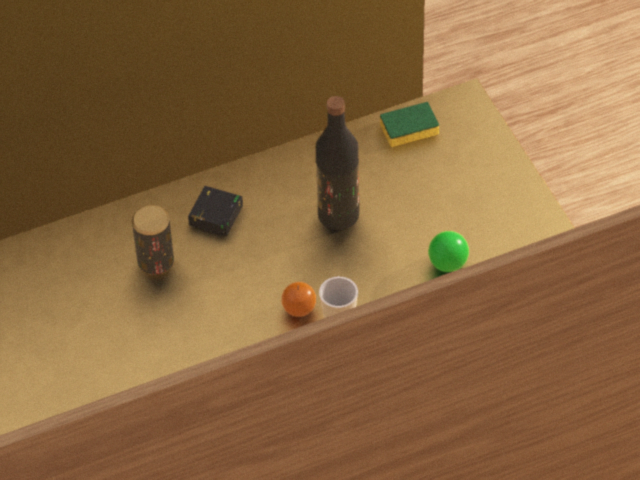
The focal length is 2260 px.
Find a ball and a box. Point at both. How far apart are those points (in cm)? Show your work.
Ball: at (448, 251), depth ≈ 396.1 cm
Box: at (215, 210), depth ≈ 407.8 cm
Difference across the image ≈ 42.1 cm
Depth difference = 407.8 - 396.1 = 11.7 cm
Total distance = sqrt(difference across the image^2 + depth difference^2) = sqrt(42.1^2 + 11.7^2) = 43.7 cm
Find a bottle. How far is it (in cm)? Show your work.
Location: (337, 170)
Edges: (316, 163), (358, 163)
Size in pixels = 358 - 316 = 42 px
Physical size ≈ 7.4 cm
Distance = focal length * physical size / size in pixels = 2260 * 7.4 / 42 = 398.2 cm
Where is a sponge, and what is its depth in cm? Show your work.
Location: (409, 124)
Edges: (383, 131), (435, 117)
Size in pixels = sqrt((435 - 383)^2 + (131 - 117)^2) = 54 px
Physical size ≈ 10.1 cm
Distance = focal length * physical size / size in pixels = 2260 * 10.1 / 54 = 422.7 cm
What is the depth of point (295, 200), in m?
4.126
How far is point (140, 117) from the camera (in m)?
4.391
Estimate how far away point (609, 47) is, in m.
5.305
